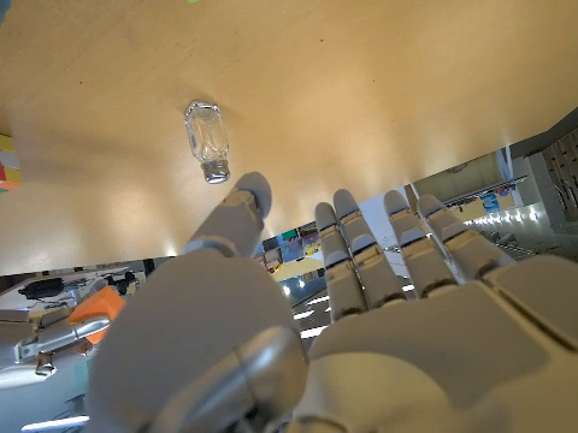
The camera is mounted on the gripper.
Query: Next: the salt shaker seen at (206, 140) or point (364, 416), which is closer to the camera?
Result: Looks like point (364, 416).
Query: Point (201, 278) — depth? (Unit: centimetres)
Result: I'd say 7.9 centimetres.
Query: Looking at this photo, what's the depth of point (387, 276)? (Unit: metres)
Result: Roughly 0.129 metres.
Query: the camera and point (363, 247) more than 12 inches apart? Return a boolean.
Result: false
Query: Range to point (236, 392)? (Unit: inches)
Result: 2.5 inches from the camera.
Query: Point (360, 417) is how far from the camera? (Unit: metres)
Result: I'd say 0.060 metres.
